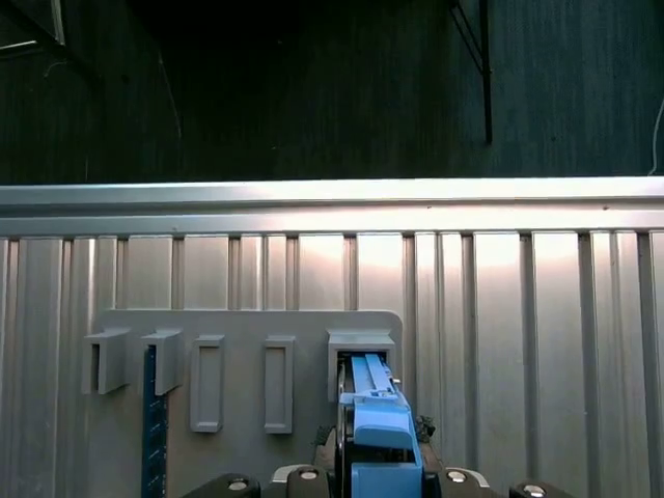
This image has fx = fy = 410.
Query: Say the depth of the spot at 70,202. Report lengths in cm.
Result: 28.1
Query: What distance is the spot at 113,78 from the camera at in cm?
Result: 112.2
Query: checking depth order, the spot at 617,82 or the spot at 247,256 nearer the camera?
Result: spot at 247,256
Query: Estimate the camera's range to the blue caddy at 376,421. Report lengths in cm.
Result: 12.3
Query: Does the spot at 517,385 appear closer to the camera than the spot at 185,111 in this picture? (Y/N)
Result: Y.
